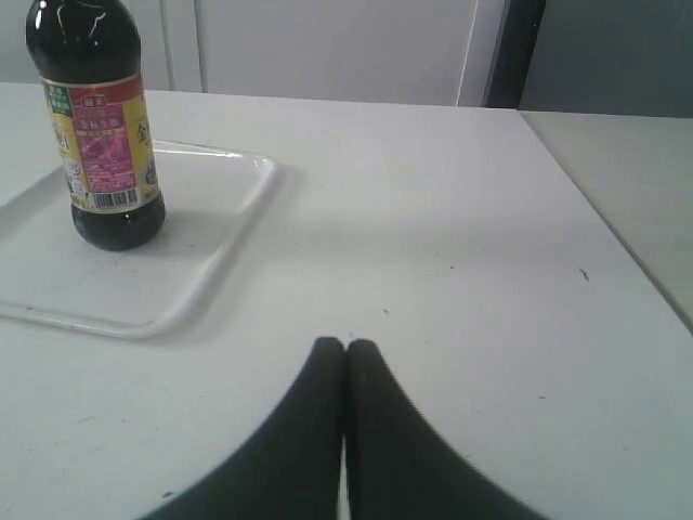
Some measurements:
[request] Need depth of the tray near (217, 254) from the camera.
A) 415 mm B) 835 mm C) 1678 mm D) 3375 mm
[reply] A
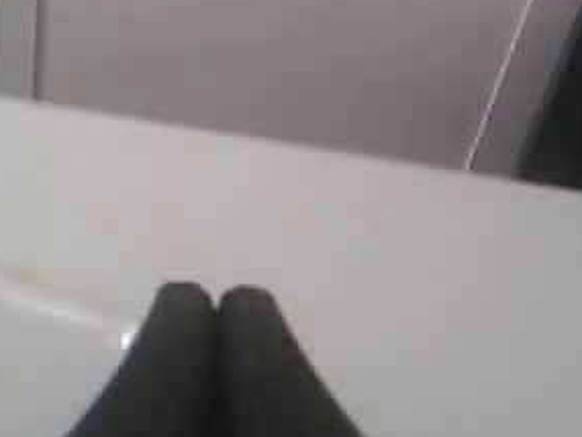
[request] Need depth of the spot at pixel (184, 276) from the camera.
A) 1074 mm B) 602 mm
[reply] B
